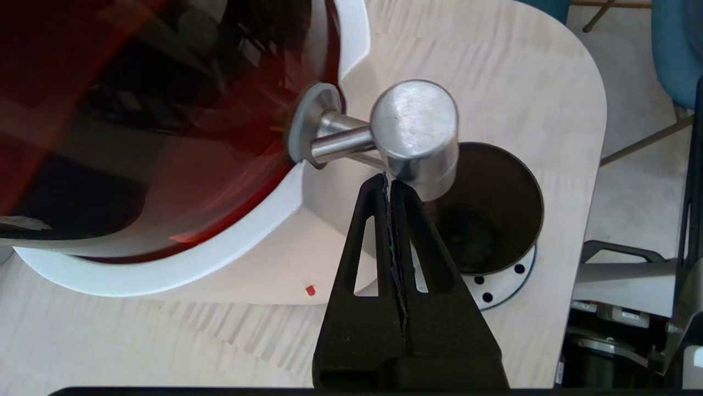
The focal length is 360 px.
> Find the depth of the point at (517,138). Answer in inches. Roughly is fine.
14
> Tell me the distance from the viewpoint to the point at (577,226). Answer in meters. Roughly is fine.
0.33
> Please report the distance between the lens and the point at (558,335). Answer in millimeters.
309
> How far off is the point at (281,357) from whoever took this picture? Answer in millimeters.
363
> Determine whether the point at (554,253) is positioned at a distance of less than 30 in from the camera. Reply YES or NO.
YES.
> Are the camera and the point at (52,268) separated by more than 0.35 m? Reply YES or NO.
NO.
